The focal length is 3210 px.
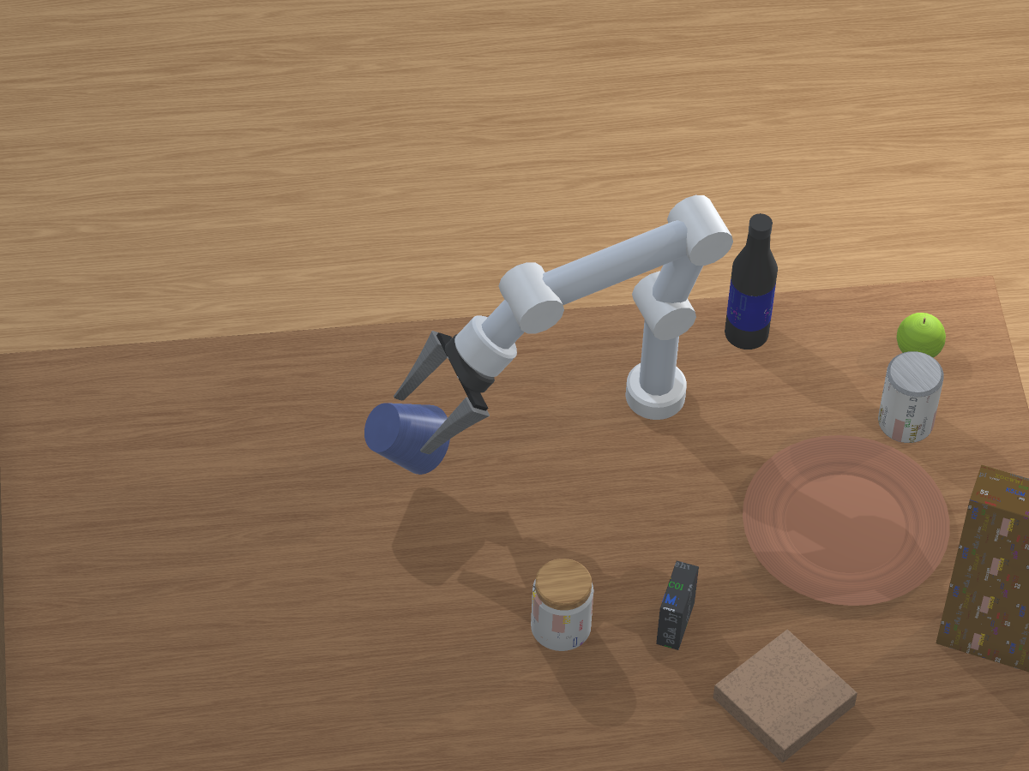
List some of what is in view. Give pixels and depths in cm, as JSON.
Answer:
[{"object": "can", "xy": [911, 397], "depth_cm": 415.4}, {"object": "box", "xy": [676, 605], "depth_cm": 397.5}]

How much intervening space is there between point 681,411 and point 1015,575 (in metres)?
0.575

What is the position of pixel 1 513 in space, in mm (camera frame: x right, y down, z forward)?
(-661, 165, 4135)

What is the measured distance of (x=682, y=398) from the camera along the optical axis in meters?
4.241

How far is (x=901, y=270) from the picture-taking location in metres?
5.279

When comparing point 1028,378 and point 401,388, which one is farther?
point 1028,378

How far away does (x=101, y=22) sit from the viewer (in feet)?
18.292

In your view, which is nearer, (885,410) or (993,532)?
(993,532)

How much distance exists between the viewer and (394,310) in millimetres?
5205

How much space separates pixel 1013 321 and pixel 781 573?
1.268 m

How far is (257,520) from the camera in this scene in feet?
13.583

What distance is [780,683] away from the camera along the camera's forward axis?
3.971 meters

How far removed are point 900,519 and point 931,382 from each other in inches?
7.18

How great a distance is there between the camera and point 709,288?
5247mm

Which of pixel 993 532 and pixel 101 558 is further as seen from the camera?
pixel 101 558

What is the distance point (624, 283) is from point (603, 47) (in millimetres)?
528

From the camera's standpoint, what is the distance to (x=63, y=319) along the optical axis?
5179 millimetres

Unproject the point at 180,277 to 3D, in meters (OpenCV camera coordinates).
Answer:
(-0.545, -0.176, 5.236)
